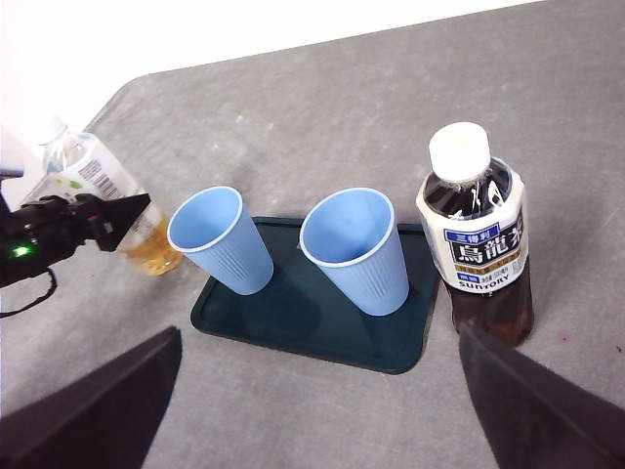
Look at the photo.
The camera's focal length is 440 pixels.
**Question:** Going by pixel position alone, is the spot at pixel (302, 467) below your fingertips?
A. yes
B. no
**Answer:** A. yes

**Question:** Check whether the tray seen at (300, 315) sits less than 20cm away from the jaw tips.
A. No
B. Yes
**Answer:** A. No

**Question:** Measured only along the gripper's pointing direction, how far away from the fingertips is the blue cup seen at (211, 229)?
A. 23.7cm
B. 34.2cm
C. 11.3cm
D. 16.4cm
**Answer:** B. 34.2cm

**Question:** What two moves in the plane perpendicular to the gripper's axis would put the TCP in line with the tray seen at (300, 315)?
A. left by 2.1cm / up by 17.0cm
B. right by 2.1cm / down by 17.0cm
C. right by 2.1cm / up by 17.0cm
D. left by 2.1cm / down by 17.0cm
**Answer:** D. left by 2.1cm / down by 17.0cm

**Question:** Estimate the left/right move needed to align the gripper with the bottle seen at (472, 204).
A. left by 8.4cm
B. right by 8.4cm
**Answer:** B. right by 8.4cm

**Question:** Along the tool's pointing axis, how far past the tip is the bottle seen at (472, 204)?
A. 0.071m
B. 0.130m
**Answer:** B. 0.130m

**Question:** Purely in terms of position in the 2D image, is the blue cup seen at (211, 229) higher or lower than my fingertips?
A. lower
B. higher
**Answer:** B. higher

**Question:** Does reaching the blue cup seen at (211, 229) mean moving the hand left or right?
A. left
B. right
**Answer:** A. left

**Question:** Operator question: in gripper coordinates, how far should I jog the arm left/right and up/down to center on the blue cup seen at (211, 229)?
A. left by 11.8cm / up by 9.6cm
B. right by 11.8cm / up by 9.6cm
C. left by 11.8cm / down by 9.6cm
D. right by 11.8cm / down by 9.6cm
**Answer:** C. left by 11.8cm / down by 9.6cm

